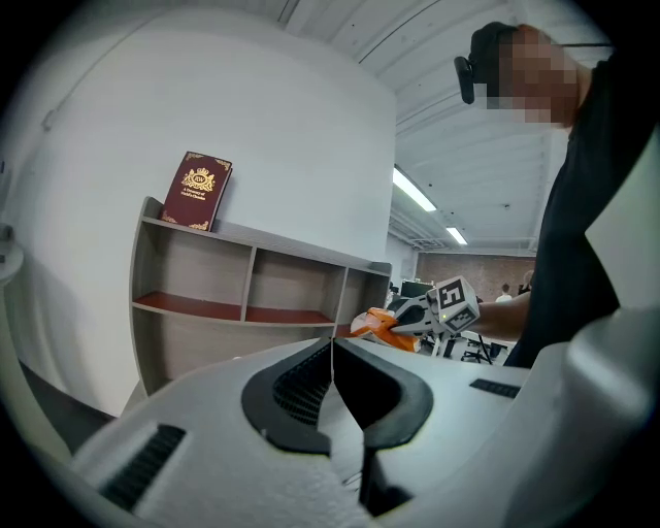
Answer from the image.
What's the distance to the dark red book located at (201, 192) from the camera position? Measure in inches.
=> 13.6 in
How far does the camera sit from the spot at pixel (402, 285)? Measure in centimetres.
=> 279.6 cm
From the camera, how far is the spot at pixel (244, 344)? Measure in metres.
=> 0.496 m
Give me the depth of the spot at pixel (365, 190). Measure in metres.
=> 0.747 m
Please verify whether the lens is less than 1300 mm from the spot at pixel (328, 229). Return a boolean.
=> true
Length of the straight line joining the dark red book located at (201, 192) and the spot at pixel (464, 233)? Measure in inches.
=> 201.6 in
